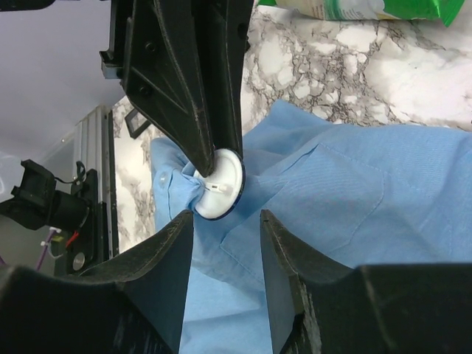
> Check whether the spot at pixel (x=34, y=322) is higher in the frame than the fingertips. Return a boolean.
false
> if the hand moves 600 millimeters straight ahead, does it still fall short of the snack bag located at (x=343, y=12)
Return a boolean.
false
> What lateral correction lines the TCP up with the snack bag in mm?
right by 148 millimeters
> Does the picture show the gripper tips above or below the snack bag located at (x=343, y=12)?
below
